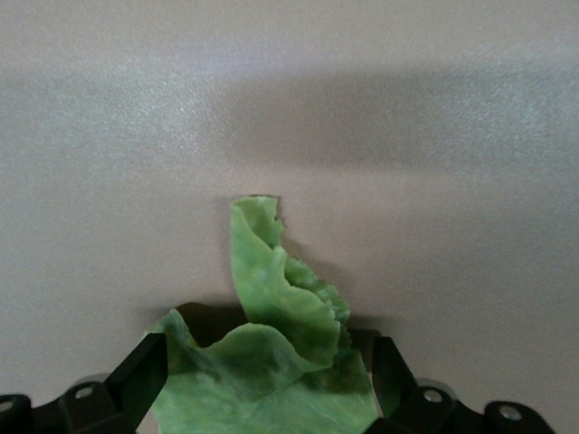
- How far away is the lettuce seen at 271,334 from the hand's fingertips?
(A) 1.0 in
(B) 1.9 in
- (B) 1.9 in
